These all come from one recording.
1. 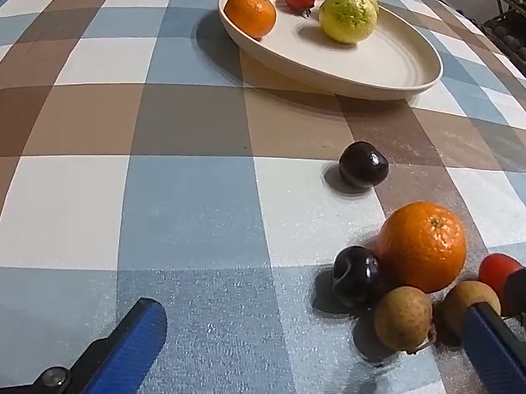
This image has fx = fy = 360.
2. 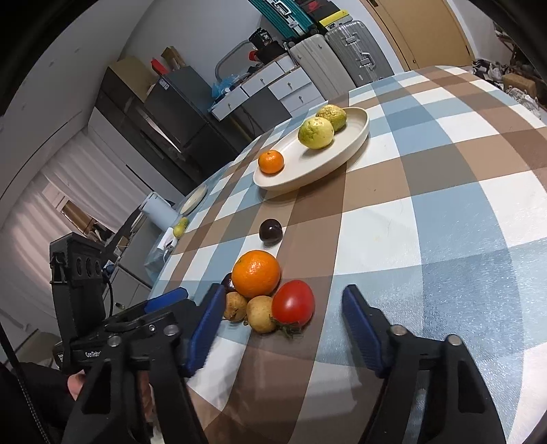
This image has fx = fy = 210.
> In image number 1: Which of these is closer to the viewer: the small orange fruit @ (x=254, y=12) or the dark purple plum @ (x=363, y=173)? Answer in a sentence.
The dark purple plum is in front.
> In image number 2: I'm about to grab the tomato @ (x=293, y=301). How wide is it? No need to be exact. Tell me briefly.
Somewhere near 3 centimetres.
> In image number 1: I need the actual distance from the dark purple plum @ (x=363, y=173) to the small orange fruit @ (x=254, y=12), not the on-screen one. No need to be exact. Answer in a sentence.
It's about 15 centimetres.
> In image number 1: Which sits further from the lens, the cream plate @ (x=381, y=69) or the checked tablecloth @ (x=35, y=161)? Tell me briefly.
The cream plate, by depth.
